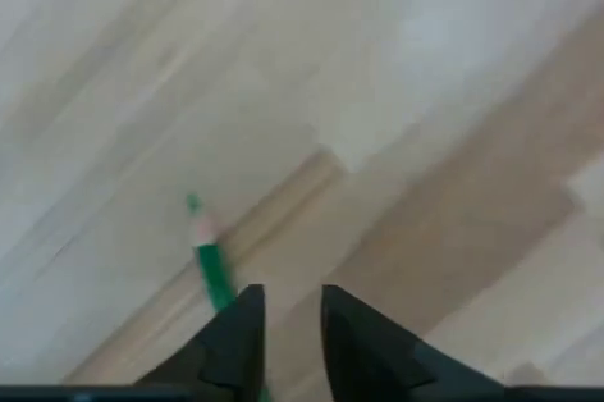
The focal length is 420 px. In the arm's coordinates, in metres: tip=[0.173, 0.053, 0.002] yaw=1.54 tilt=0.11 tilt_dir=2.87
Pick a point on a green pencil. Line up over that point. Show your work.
Green pencil: at (205, 238)
Going straight down, the gripper lands at: (293, 285)
Error right in the picture ~ -0.025 m
Error up in the picture ~ 0.014 m
Picture right, in the arm's axes = (cos(yaw), sin(yaw)) = (cos(1.54), sin(1.54)) = (0.031, 1.000)
Picture up, in the arm's axes = (-sin(yaw), cos(yaw)) = (-1.000, 0.031)
Move = error right * picture right + error up * picture up = -0.025 * (0.031, 1.000) + 0.014 * (-1.000, 0.031) = (-0.015, -0.025) m
New position = tip + move = (0.173, 0.053) + (-0.015, -0.025) = (0.158, 0.028) m
Length of the move = sqrt((-0.015)**2 + (-0.025)**2) = 0.029 m
Lined up already (within 0.02 m)? 0.029 >= 0.02, so no
